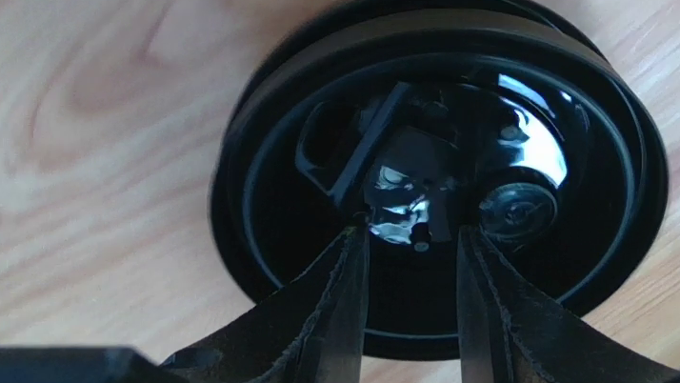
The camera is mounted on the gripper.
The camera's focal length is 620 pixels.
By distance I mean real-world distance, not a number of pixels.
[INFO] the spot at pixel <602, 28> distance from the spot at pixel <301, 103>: 0.076 m
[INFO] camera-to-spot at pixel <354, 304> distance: 0.114 m
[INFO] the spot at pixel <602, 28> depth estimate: 0.141 m
